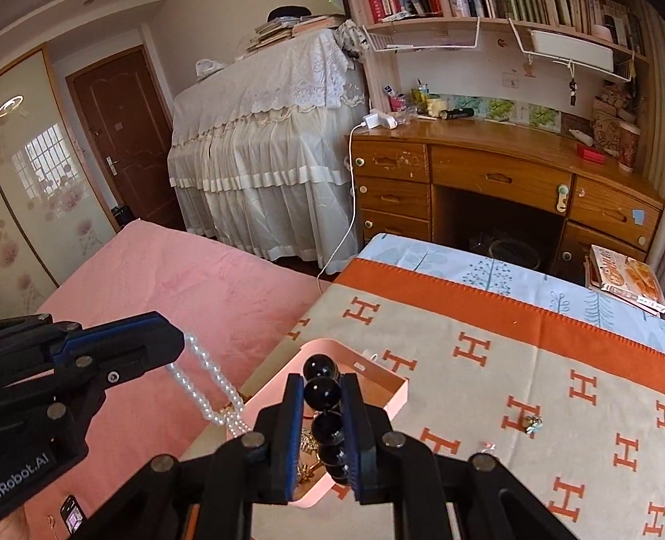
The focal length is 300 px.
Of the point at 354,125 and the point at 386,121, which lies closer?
the point at 386,121

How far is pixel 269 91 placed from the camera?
1.205 m

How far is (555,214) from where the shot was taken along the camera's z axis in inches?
31.33

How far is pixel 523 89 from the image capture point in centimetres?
92.9

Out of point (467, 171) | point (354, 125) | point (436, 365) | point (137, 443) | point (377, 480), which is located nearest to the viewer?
point (377, 480)

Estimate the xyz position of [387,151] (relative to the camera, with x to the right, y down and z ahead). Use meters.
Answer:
(0.200, -0.436, 1.015)

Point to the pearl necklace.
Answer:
(204,388)

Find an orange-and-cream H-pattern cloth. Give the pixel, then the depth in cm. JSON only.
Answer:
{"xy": [539, 383], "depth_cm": 28.4}

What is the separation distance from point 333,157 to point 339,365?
1042mm

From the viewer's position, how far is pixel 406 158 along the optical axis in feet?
3.243

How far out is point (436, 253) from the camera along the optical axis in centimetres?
51.9

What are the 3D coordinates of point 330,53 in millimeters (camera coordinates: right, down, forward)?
(2, -908, 1001)

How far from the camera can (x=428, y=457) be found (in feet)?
0.214

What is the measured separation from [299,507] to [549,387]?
1.068 ft

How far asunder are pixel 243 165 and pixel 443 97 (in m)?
1.045

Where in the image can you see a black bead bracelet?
[323, 393]

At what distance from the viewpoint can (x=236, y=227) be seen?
1715mm

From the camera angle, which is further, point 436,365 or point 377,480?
point 436,365

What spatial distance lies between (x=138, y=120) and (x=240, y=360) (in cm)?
303.7

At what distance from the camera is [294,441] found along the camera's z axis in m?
0.075
